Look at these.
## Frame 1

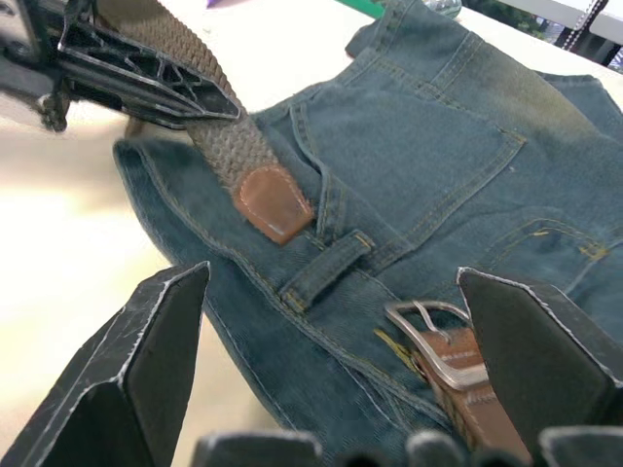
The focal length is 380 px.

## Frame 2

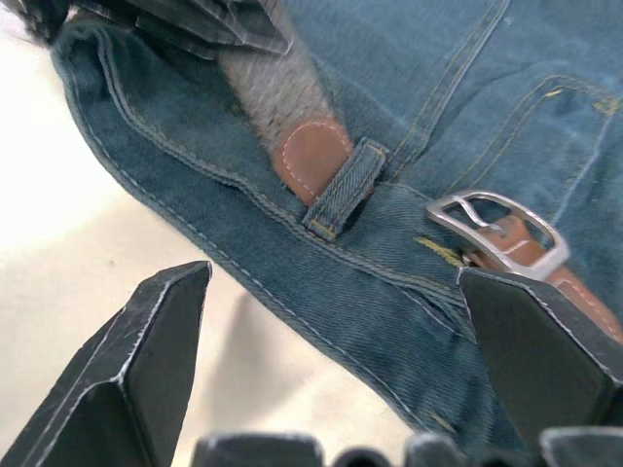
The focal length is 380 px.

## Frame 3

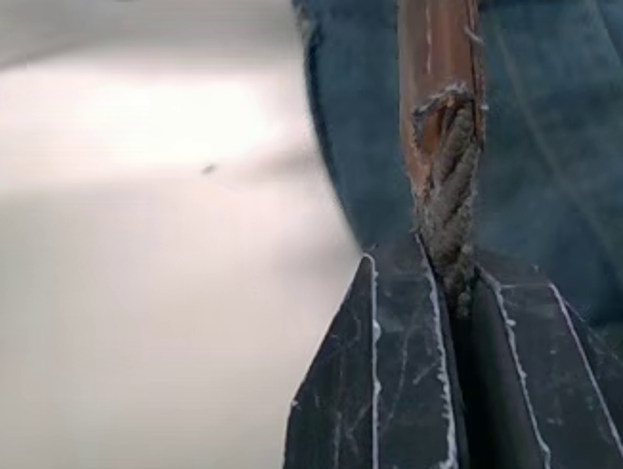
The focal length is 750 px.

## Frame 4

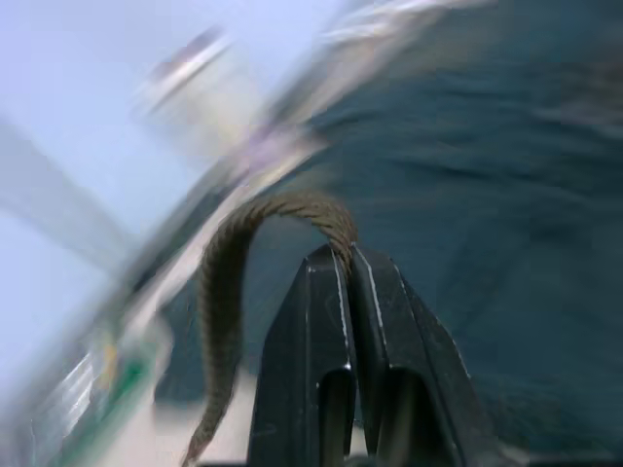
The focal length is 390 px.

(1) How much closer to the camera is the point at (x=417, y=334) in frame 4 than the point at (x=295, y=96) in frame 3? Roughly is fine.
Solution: 23 centimeters
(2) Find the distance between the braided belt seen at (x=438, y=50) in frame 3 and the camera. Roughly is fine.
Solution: 8 centimeters
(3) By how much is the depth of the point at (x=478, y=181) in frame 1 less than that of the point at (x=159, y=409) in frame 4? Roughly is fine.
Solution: 6 centimeters
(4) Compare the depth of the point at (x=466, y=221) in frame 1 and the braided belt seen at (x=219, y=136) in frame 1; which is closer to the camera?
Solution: The braided belt seen at (x=219, y=136) in frame 1
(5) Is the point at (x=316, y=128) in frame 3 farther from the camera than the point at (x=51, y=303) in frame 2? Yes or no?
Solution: Yes
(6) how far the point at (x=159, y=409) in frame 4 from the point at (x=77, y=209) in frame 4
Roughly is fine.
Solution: 38 centimeters
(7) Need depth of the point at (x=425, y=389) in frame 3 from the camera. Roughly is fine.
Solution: 6 centimeters
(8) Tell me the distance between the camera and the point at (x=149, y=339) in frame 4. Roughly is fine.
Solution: 41 centimeters
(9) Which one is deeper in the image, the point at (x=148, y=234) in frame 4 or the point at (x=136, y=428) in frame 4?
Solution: The point at (x=148, y=234) in frame 4
